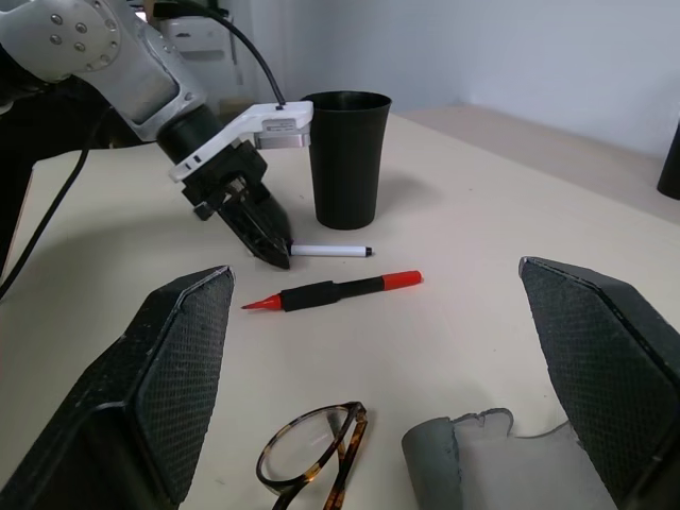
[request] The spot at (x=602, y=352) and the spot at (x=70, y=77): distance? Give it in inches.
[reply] About 13.4 inches apart.
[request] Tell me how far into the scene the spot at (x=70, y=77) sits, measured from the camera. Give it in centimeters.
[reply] Roughly 28.4 centimeters from the viewpoint.
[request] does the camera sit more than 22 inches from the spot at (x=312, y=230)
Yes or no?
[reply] No.
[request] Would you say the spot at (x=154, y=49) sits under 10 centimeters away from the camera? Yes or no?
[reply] No.
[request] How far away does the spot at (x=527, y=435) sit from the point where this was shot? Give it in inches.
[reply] Approximately 8.2 inches.
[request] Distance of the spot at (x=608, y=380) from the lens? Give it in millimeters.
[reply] Maybe 69 millimeters.
